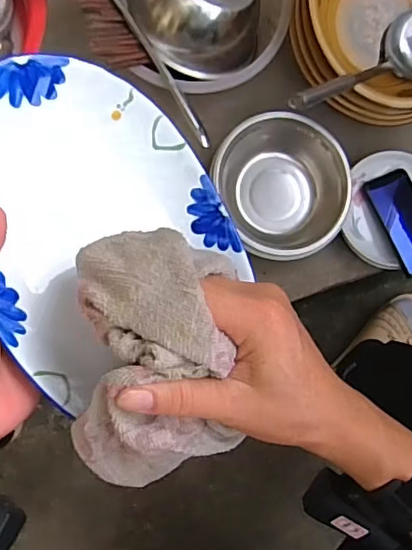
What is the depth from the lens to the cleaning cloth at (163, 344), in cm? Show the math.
Opposite edges: (145, 231), (145, 487)
Real span across the view ≈ 14.8 cm
Apparent span = 487 - 231 = 256 px
Focal length ≈ 540 px
Distance from the camera = focal length * real span / apparent span = 540 * 14.8 / 256 = 31.2 cm
